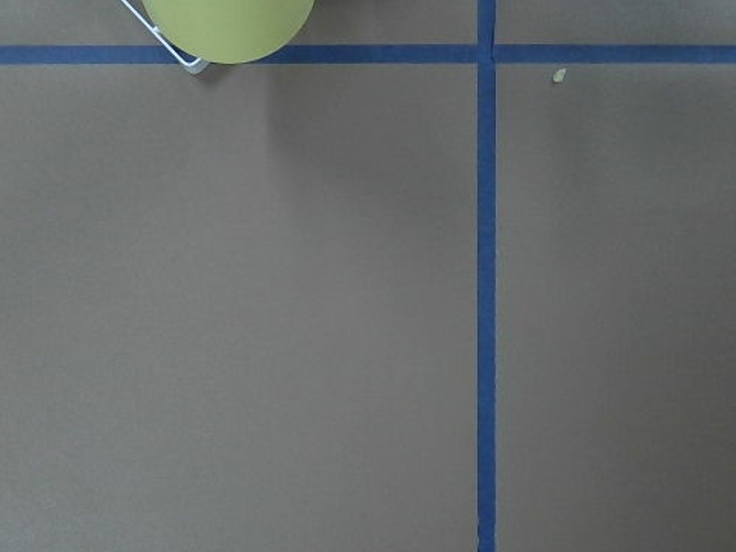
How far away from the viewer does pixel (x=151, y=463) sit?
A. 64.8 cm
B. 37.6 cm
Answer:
B
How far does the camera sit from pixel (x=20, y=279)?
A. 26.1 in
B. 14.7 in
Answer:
B
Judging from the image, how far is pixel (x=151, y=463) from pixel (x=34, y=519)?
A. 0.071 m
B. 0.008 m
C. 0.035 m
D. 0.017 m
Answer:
A
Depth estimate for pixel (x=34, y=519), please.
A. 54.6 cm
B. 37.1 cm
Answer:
B
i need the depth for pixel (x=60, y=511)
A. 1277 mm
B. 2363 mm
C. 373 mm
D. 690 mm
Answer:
C
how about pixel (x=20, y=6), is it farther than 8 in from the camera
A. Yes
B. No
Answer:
A
